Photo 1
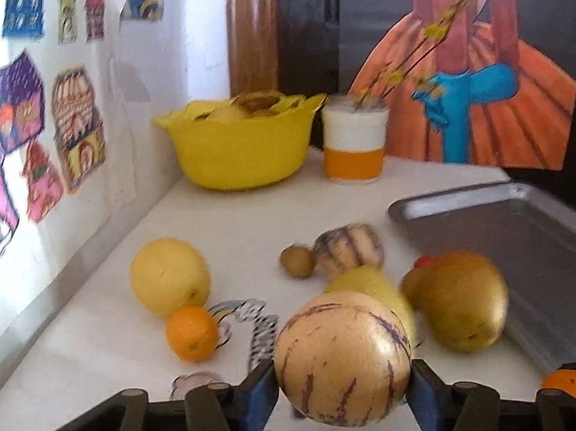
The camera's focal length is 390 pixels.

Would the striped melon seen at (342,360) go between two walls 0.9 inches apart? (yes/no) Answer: no
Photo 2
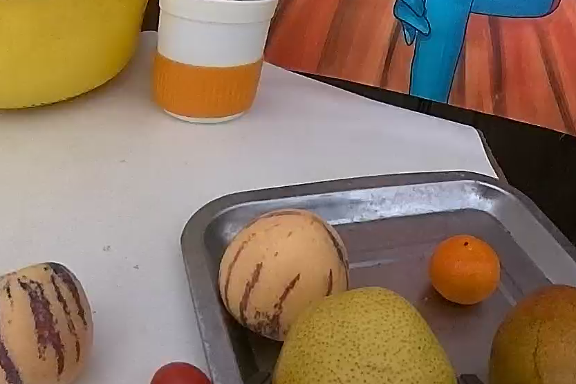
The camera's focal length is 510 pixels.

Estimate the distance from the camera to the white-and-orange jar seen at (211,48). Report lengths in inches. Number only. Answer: 11.7
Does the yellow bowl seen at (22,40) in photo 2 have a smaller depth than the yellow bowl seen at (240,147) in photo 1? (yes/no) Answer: yes
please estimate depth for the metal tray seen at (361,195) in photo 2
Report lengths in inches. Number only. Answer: 10.9
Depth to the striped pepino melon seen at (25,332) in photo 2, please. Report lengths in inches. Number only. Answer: 5.2
